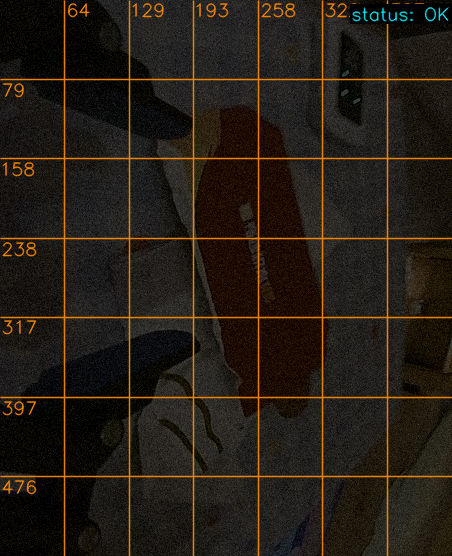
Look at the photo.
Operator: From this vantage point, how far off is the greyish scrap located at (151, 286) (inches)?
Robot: 7.2 inches
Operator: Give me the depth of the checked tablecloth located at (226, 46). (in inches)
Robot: 7.3 inches
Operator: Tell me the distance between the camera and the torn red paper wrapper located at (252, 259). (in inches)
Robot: 7.6 inches
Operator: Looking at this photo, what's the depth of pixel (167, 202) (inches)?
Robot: 7.1 inches
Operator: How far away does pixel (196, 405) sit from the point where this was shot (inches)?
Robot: 8.2 inches
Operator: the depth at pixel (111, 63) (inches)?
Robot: 2.9 inches
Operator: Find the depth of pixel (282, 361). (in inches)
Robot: 8.3 inches
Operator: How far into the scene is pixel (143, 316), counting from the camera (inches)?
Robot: 7.2 inches
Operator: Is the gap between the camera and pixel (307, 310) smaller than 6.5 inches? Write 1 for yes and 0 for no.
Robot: 0
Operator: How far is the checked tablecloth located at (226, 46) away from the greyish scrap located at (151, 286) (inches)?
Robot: 5.3 inches
